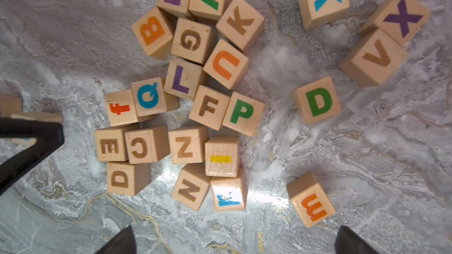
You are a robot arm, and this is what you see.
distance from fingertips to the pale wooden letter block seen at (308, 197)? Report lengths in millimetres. 106 mm
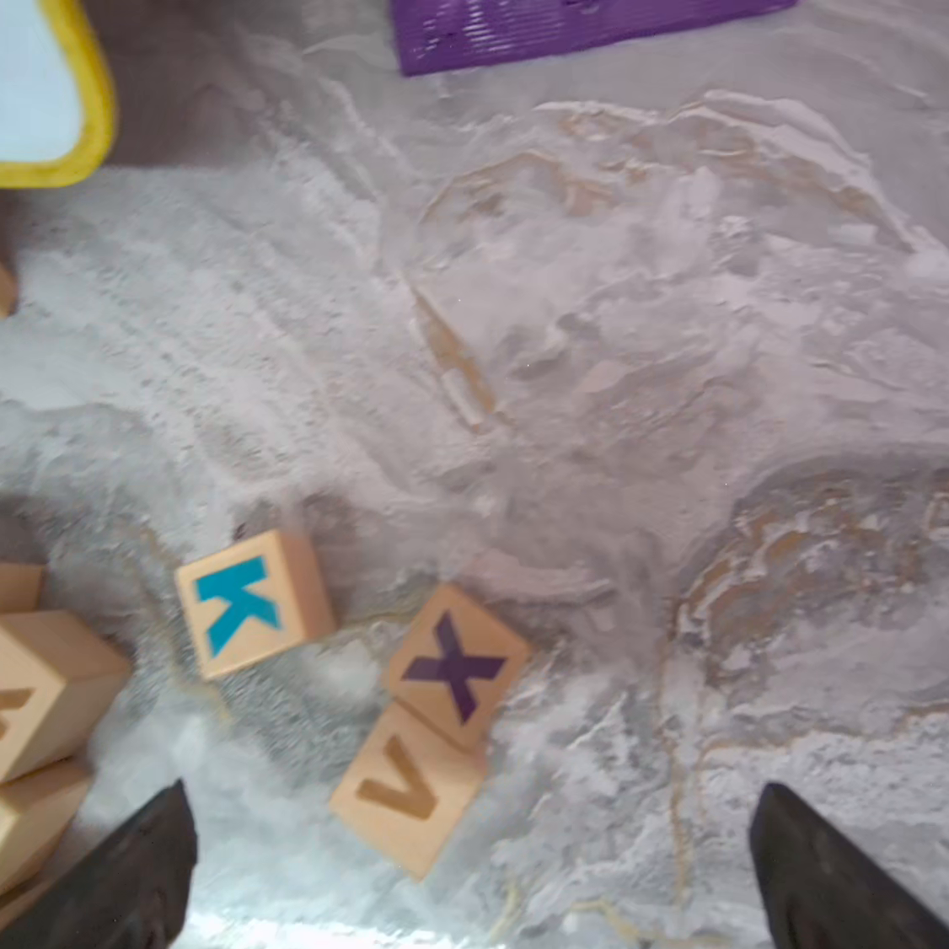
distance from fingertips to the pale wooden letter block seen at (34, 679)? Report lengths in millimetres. 126 mm
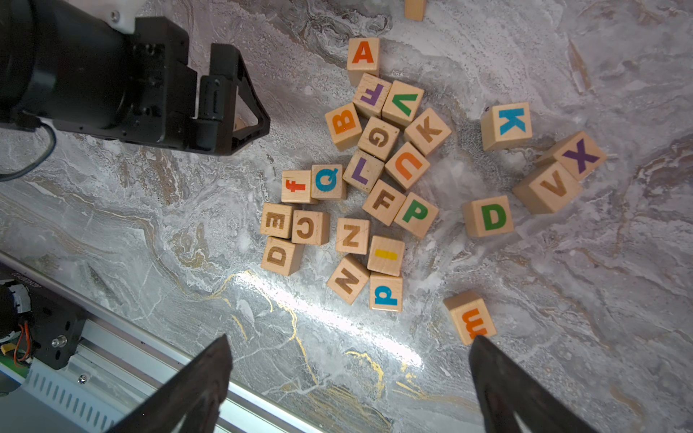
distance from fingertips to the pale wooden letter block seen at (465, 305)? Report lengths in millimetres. 153 mm
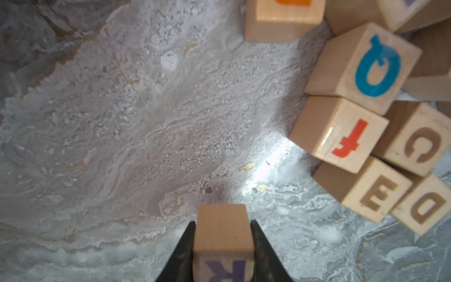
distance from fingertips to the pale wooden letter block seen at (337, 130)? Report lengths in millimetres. 80 mm
